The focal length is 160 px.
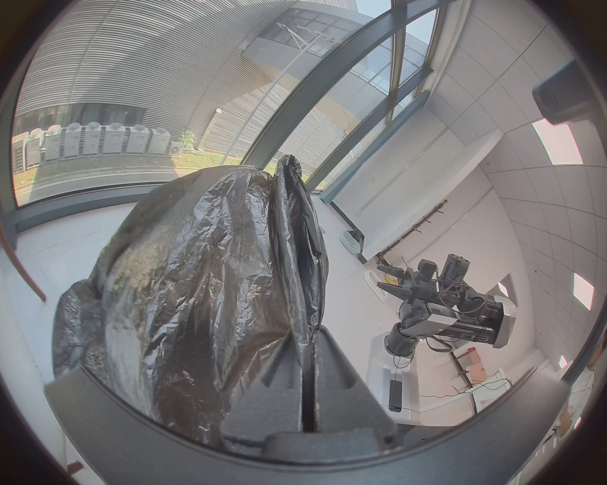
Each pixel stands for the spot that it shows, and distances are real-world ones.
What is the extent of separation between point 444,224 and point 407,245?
0.88 meters

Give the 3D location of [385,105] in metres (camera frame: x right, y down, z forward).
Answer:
(1.190, -2.012, 1.817)

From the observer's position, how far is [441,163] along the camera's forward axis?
227.5 centimetres

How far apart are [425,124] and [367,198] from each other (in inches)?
74.39

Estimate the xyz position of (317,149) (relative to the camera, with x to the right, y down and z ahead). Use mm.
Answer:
(164, -1172, 1891)

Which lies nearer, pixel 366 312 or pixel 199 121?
pixel 199 121

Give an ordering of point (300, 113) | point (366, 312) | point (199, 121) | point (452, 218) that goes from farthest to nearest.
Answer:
point (452, 218) → point (366, 312) → point (300, 113) → point (199, 121)

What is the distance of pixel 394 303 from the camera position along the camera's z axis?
2340 millimetres

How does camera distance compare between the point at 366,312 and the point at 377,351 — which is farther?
the point at 366,312

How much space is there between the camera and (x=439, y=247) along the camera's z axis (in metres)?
2.79

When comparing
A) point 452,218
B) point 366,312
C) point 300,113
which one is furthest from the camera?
point 452,218

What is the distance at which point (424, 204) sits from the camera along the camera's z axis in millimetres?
2109

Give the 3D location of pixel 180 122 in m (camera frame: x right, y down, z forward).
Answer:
(-0.596, -0.582, 0.557)

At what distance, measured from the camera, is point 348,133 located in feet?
6.82

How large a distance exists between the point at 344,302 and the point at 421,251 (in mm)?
2642

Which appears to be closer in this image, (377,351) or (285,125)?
(377,351)

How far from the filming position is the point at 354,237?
272.2 cm

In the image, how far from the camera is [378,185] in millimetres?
2930

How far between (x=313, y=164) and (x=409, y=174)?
74.52 inches

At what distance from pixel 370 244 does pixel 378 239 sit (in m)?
0.19

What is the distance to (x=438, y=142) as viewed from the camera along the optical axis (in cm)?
221.3

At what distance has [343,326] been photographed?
115.1 centimetres

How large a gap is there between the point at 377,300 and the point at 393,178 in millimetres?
2271
